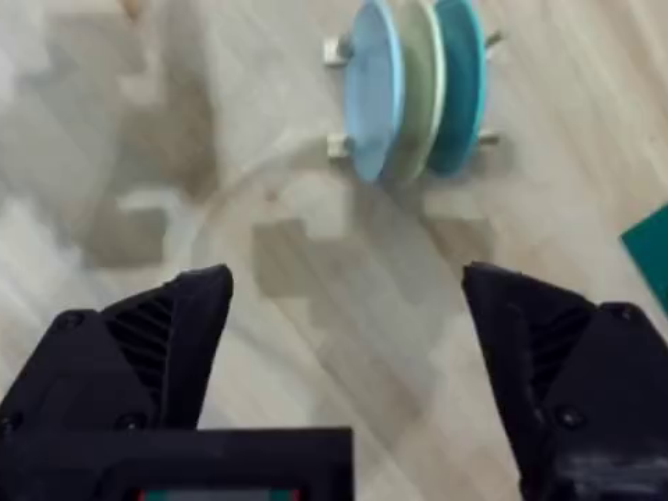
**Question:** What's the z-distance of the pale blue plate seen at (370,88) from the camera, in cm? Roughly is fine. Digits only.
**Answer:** 31

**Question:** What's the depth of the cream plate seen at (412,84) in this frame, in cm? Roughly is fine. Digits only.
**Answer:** 29

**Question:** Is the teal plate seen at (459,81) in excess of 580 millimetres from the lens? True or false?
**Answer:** False.

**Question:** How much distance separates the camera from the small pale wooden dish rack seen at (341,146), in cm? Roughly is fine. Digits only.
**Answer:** 38

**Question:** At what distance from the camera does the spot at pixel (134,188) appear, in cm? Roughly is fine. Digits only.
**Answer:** 40

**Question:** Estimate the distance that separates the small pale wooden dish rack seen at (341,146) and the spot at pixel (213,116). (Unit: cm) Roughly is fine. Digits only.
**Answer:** 10

